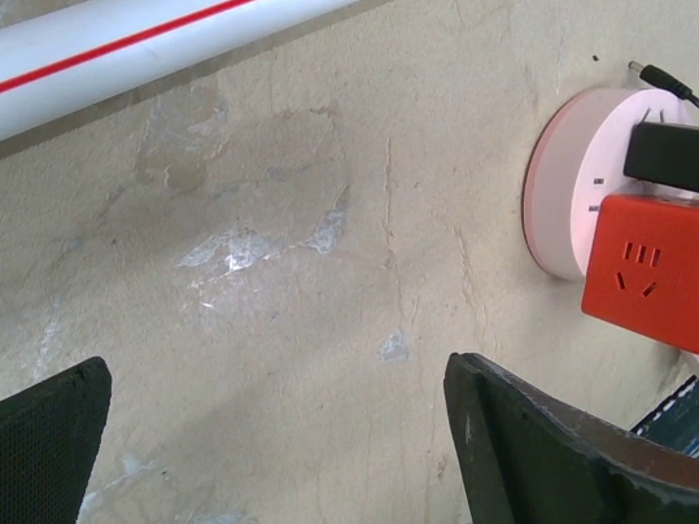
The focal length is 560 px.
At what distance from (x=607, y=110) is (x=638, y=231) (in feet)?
0.186

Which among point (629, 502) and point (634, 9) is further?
point (634, 9)

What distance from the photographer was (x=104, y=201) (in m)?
0.178

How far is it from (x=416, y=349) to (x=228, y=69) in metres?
0.154

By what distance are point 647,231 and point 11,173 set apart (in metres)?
0.254

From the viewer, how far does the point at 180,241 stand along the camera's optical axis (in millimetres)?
195

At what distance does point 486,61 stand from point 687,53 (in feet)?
0.509

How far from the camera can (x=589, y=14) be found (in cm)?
27.7

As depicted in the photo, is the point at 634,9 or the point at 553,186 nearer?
the point at 553,186

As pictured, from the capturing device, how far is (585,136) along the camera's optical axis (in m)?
0.260

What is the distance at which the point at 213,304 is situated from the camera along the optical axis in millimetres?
208

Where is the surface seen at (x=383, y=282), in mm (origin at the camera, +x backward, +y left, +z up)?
(-250, -14, -9)

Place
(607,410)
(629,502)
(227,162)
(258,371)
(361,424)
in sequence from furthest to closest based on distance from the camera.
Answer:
(607,410) > (361,424) > (258,371) > (227,162) > (629,502)

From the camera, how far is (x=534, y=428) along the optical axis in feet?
0.343

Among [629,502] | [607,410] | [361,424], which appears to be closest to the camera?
[629,502]

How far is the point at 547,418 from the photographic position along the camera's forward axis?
10.2 cm

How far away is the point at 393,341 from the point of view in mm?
261

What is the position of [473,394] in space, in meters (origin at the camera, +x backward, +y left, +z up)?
(-0.141, -0.031, -0.033)

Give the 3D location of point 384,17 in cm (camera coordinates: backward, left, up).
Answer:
(-21.7, -1.3, 9.4)

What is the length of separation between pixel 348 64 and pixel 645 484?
0.587 feet

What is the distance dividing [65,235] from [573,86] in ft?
0.799

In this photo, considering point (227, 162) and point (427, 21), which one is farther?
point (427, 21)

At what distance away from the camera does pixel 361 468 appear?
0.271 meters
